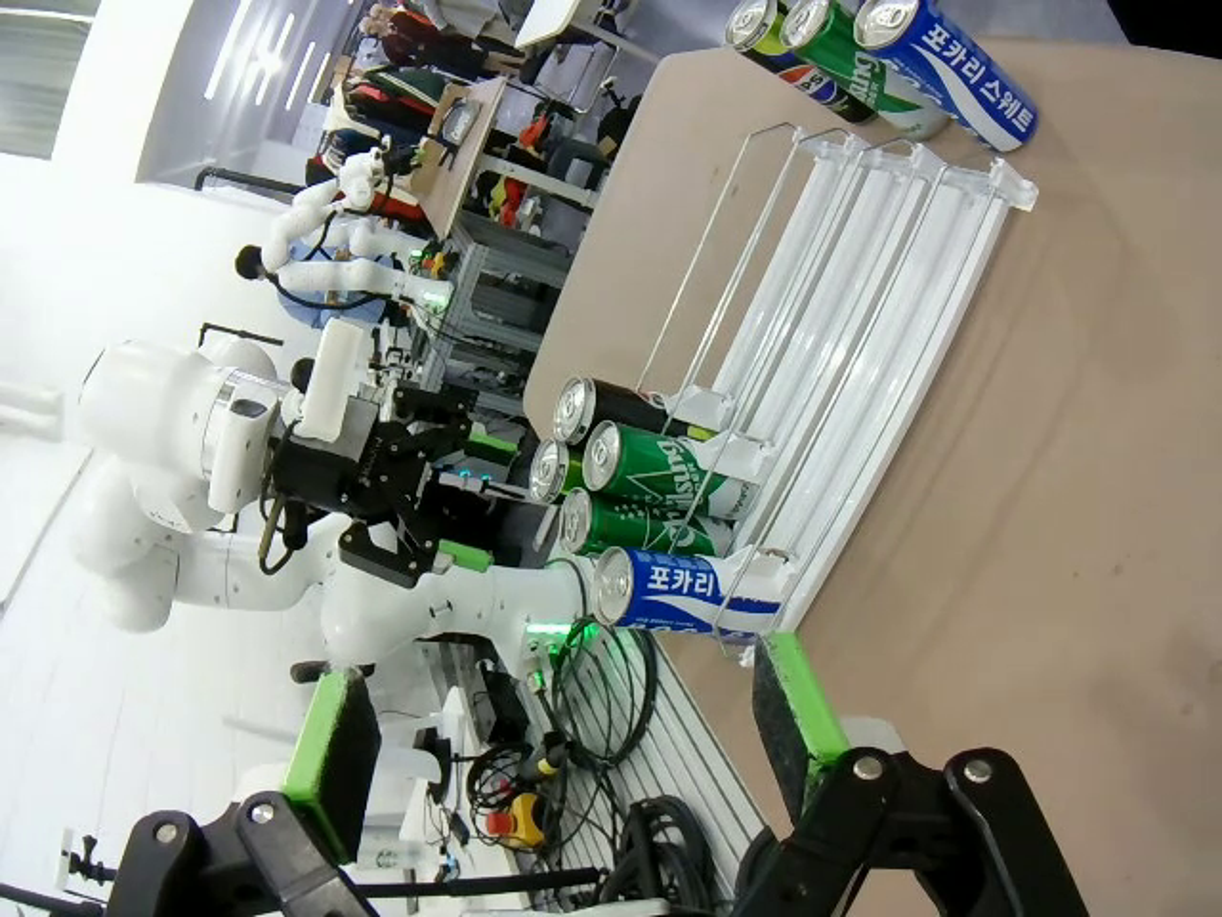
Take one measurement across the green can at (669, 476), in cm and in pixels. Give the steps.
Physical span ≈ 5.2 cm
Opposite edges: (662, 507), (679, 438)
Span in the image = √((679 - 662)² + (507 - 438)²) = 71 px
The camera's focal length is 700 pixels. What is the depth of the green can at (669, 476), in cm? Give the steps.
Distance = focal length · physical span / span in the image = 700 · 5.2 / 71 = 51.3 cm
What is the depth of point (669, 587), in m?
0.44
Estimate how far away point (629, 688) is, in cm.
92.0
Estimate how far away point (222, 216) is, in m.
3.32
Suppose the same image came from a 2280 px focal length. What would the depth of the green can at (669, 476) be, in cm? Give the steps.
Distance = focal length · physical span / span in the image = 2280 · 5.2 / 71 = 167.0 cm
